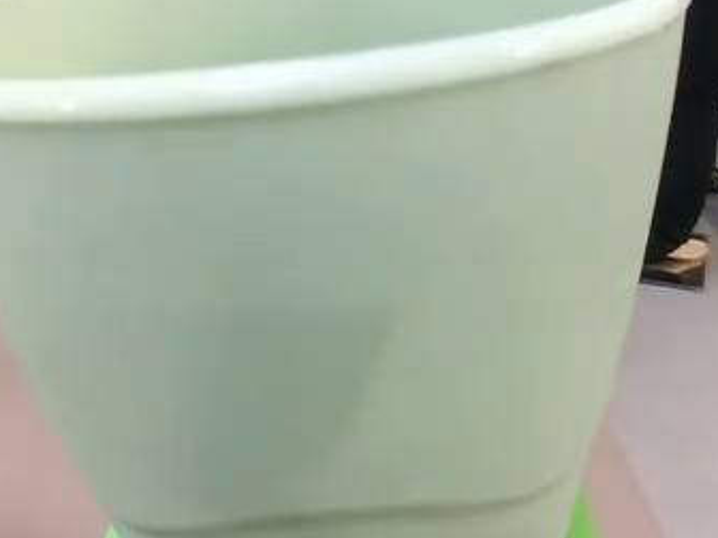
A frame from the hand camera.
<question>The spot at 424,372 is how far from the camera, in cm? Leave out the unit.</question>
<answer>6.4</answer>
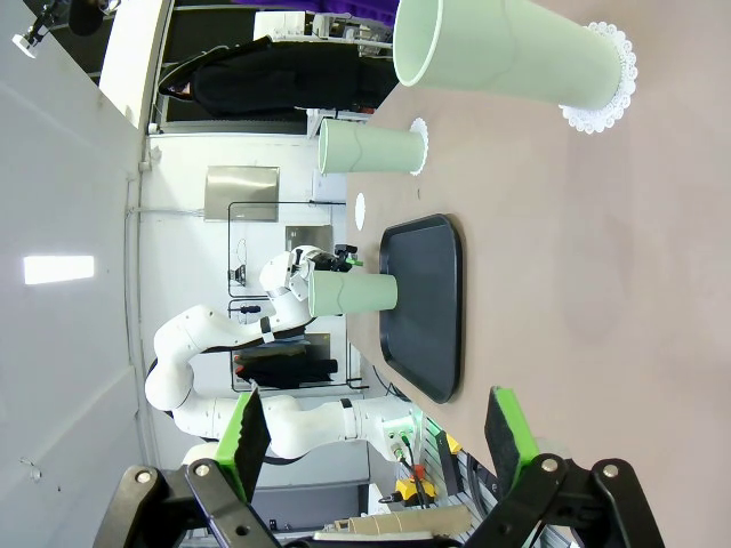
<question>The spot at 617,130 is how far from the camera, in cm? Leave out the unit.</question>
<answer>25.9</answer>
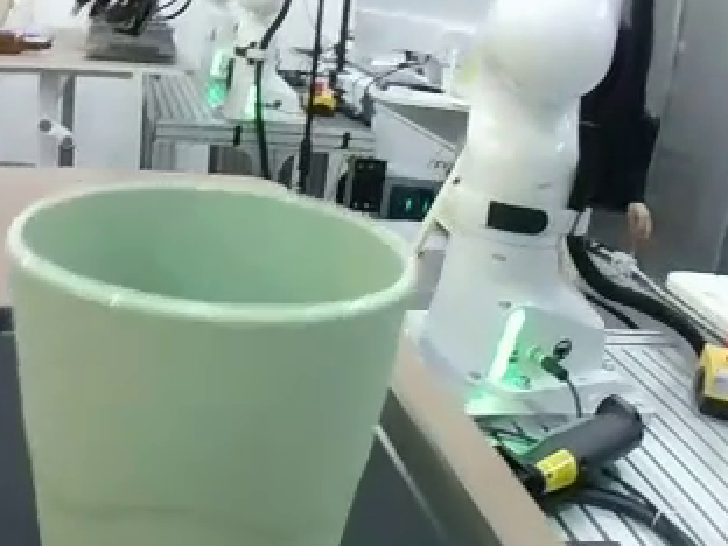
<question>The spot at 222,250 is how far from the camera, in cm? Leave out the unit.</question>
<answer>20.6</answer>
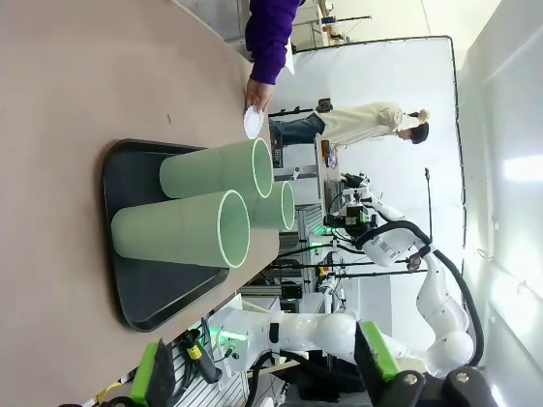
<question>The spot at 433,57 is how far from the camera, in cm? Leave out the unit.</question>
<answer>302.5</answer>
